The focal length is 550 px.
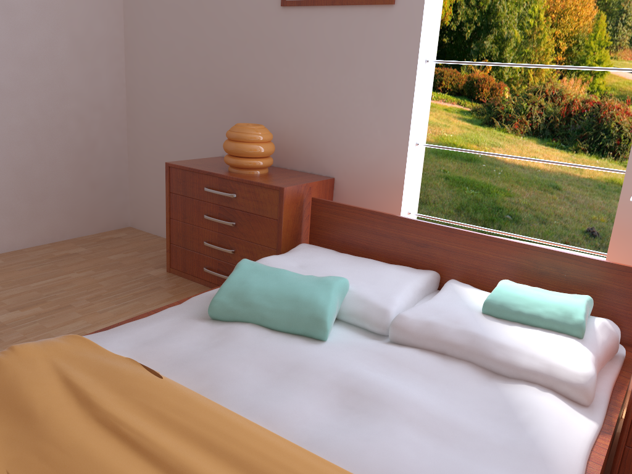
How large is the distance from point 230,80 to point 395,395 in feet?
7.24

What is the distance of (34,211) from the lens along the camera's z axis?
330 centimetres

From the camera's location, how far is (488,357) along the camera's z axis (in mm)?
1606

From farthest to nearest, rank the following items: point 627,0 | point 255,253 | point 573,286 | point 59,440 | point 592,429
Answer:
1. point 627,0
2. point 255,253
3. point 573,286
4. point 592,429
5. point 59,440

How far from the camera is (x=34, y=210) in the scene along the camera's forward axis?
330 cm

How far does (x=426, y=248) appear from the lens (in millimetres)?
2292

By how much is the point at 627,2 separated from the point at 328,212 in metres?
2.74

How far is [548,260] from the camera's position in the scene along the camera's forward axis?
79.2 inches

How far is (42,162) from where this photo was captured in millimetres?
3275

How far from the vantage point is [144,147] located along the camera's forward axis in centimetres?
363

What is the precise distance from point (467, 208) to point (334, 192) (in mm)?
2028

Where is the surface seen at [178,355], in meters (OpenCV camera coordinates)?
(-0.40, 0.35, 1.60)

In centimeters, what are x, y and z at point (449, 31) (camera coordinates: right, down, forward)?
(103, -158, 422)

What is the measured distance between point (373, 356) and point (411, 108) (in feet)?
4.21

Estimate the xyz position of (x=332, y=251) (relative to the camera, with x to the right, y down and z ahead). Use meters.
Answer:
(0.07, 0.06, 2.40)

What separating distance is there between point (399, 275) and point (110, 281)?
161 cm

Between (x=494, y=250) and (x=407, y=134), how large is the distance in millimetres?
709

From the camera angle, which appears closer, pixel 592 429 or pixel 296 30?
pixel 592 429

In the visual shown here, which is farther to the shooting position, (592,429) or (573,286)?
(573,286)

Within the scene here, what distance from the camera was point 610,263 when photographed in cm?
189

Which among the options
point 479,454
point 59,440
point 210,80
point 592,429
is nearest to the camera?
point 59,440

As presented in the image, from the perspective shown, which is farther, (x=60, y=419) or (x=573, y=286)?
(x=573, y=286)

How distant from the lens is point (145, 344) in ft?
5.33
